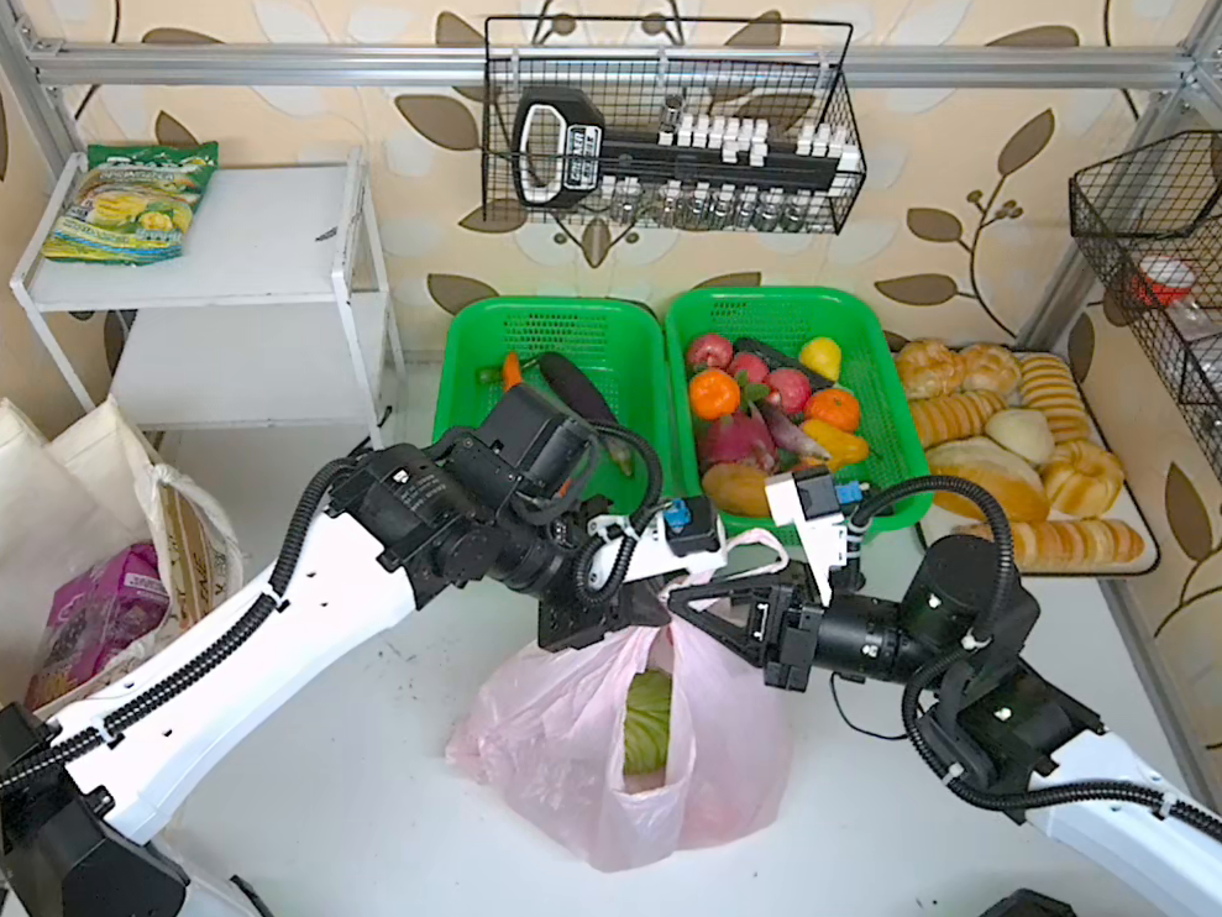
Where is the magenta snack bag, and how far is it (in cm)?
(122, 596), 83.8 cm
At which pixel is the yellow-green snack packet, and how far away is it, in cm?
(132, 205), 85.4 cm
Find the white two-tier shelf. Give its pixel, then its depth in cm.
(274, 307), 82.5 cm
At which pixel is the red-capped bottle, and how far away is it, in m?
(1165, 282), 0.821 m
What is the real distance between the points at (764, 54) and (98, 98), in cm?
70.7
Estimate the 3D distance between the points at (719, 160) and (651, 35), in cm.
18.4
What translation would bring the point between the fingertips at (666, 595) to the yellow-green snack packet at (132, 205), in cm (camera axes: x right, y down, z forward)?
-47.4, -33.5, 18.9
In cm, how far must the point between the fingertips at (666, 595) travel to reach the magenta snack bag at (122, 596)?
50.7
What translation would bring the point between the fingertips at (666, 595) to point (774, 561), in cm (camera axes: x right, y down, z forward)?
7.4, -2.7, -1.9
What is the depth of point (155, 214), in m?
0.853
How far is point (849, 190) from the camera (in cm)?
85.9
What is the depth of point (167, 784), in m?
0.416
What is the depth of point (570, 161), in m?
0.858
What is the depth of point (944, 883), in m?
0.814
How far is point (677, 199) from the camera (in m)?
0.883
